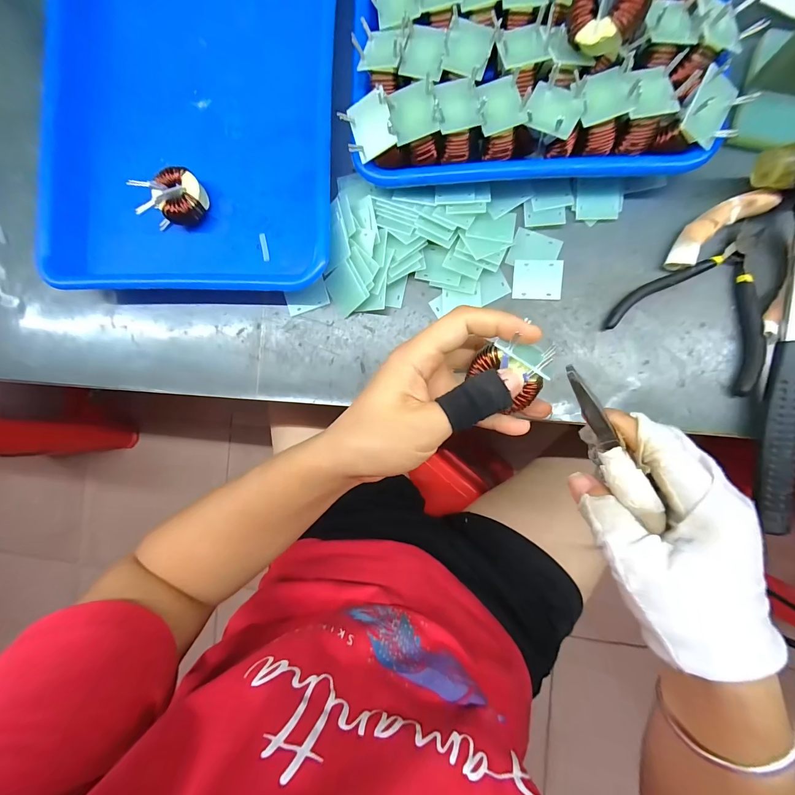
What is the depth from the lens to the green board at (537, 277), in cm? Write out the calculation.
Edge pixels: (512, 280), (562, 280)
True size parallel to the image plane ≈ 3.7 cm
Size in the image = 562 - 512 = 50 px
Focal length ≈ 350 px
Depth = focal length × true size / size in the image = 350 × 3.7 / 50 = 25.9 cm
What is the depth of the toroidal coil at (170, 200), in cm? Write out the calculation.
Edge pixels: (126, 184), (202, 185)
True size parallel to the image plane ≈ 6.1 cm
Size in the image = √((202 - 126)² + (185 - 184)²) = 76 px
Depth = focal length × true size / size in the image = 350 × 6.1 / 76 = 28.1 cm
